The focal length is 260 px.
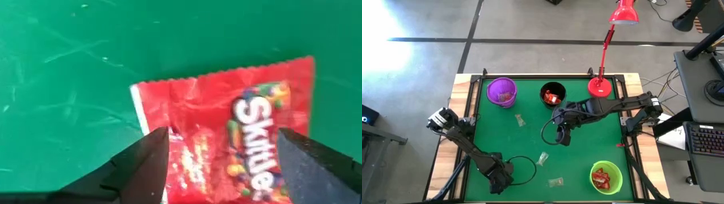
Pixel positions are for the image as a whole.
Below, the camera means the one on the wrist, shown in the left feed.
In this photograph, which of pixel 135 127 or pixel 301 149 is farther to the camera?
pixel 135 127

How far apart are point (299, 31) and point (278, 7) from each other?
0.014 meters

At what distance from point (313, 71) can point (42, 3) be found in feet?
0.372

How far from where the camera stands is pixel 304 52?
0.109m

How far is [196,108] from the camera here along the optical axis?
0.109 m

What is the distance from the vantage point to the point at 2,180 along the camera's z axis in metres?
0.130

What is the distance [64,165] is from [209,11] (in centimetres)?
9.8

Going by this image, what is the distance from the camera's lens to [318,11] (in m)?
0.101

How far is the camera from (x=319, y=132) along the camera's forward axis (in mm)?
130

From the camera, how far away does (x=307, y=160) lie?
79mm

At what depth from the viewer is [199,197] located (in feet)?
0.393

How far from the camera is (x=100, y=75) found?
0.108 m

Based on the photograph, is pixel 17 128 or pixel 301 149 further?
pixel 17 128

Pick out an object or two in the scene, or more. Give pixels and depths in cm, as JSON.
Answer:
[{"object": "red packet", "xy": [234, 143], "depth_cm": 11.2}]

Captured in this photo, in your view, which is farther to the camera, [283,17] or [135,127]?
[135,127]

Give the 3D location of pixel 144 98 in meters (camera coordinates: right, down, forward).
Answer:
(-0.015, -0.001, 0.110)

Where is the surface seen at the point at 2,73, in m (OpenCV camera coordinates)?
(-0.069, -0.011, 0.105)
